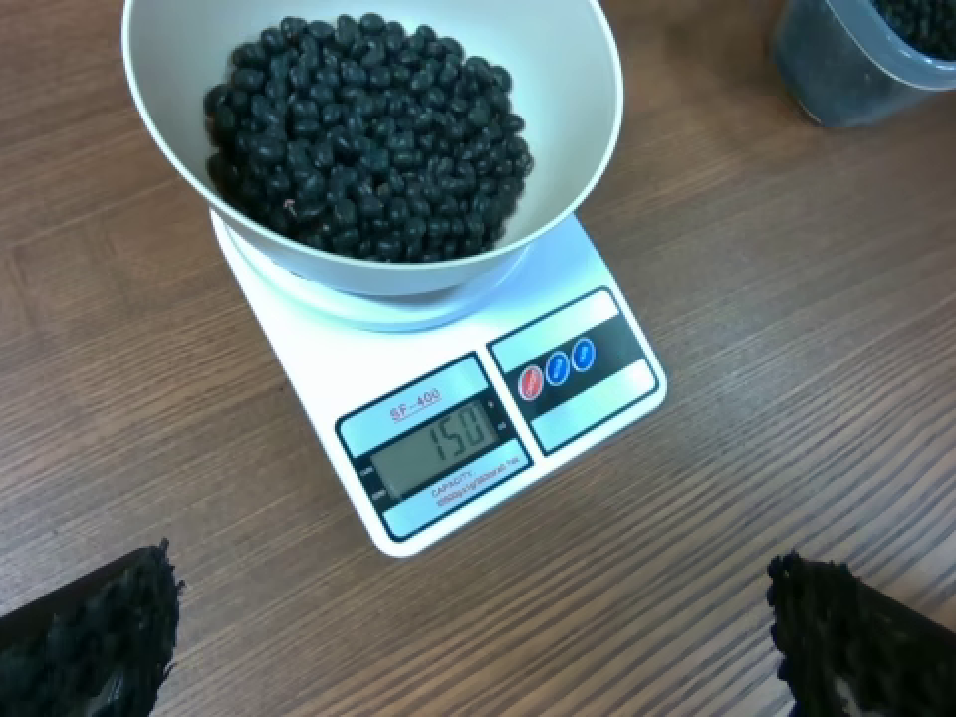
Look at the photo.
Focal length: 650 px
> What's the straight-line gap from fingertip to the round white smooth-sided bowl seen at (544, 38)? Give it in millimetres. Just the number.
243
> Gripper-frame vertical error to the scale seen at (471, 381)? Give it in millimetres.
down by 58
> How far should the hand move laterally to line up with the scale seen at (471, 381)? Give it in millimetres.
left by 9
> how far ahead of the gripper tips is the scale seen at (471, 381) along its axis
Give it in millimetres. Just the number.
173
